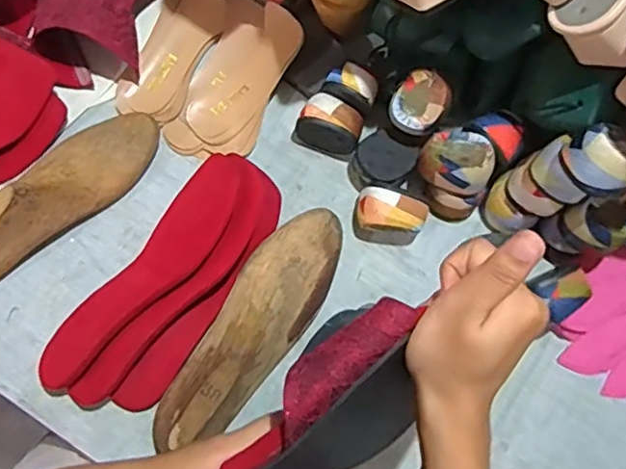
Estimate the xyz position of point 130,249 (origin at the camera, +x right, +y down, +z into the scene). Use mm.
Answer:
(-174, 14, 573)

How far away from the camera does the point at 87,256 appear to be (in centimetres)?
56.7

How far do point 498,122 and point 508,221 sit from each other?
0.296 feet

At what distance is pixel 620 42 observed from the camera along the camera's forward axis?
1.501 ft

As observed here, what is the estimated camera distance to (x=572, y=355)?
1.924 feet

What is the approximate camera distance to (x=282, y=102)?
62.9cm

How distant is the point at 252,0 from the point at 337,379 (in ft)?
1.50

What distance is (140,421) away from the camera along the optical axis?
536mm

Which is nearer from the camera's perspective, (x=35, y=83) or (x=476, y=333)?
(x=476, y=333)

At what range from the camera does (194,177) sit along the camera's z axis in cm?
57.0

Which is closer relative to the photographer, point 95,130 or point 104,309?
point 104,309

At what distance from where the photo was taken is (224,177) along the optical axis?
1.773ft

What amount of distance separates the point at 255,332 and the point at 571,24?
0.33m

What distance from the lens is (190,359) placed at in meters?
0.53

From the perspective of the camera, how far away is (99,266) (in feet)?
1.86

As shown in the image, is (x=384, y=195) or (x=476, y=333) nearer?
(x=476, y=333)

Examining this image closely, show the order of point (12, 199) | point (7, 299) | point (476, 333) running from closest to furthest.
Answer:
point (476, 333) < point (12, 199) < point (7, 299)

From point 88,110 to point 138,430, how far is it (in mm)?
310

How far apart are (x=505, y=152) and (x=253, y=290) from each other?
259 millimetres

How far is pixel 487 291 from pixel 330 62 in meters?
0.37

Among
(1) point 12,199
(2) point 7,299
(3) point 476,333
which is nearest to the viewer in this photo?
(3) point 476,333

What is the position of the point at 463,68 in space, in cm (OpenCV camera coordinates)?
(14.4, -16.1, 59.7)

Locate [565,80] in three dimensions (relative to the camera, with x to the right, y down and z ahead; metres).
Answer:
(0.206, -0.129, 0.520)
